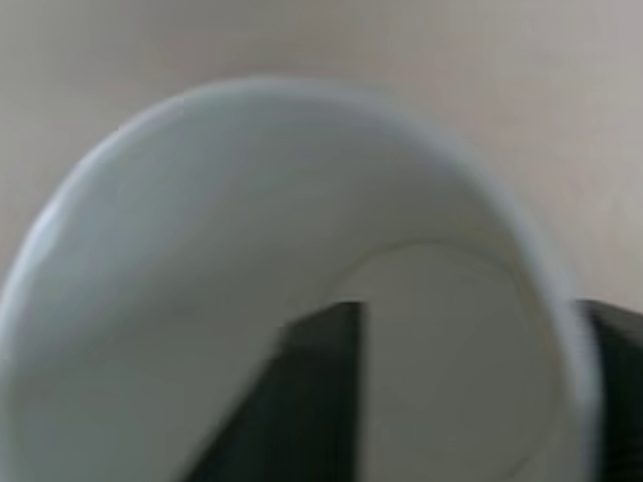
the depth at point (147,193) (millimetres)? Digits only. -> 99
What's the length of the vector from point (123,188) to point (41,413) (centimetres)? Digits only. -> 2.9
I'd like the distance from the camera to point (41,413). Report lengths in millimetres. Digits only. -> 99
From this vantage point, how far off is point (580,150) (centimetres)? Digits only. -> 17.3
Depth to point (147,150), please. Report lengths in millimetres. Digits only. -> 95
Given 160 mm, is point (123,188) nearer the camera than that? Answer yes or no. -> yes
